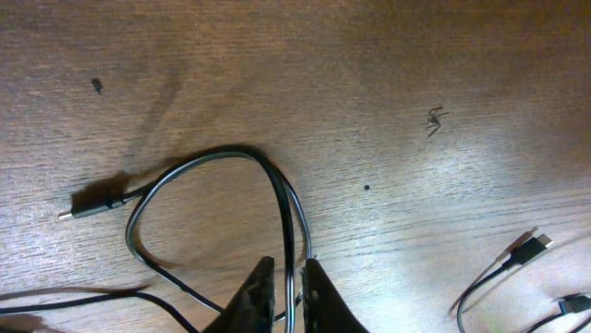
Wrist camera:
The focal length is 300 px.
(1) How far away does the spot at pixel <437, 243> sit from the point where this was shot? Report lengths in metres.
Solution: 0.22 m.
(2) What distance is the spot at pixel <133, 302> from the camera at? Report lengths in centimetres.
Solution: 18 cm.
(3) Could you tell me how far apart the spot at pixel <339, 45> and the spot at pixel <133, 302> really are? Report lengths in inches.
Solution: 7 in.
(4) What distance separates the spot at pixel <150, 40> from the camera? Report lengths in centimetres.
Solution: 11 cm.
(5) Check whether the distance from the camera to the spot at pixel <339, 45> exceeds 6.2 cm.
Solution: Yep.
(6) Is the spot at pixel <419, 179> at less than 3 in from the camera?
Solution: Nope.
